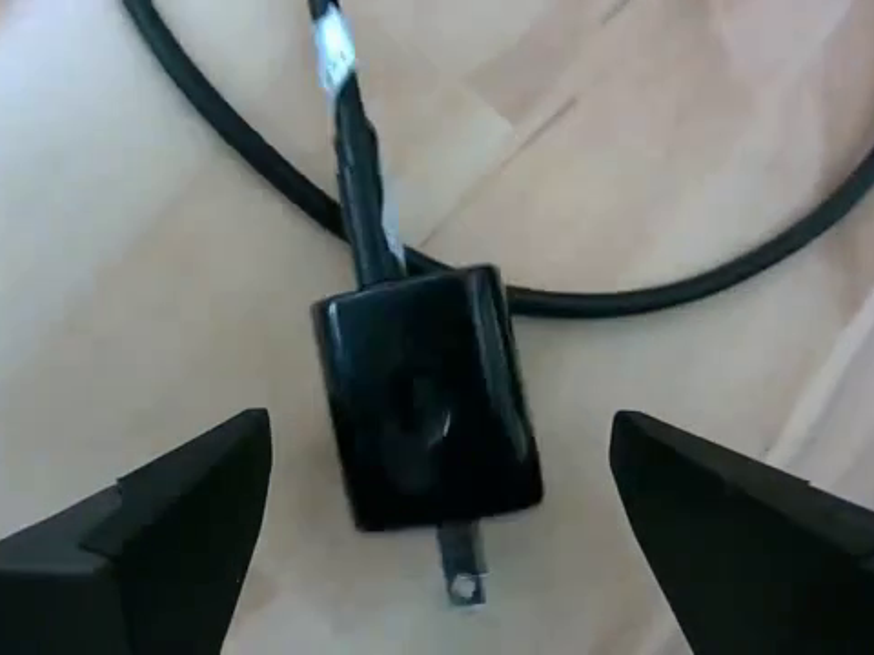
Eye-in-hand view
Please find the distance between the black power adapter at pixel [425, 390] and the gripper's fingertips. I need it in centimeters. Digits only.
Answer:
2.0
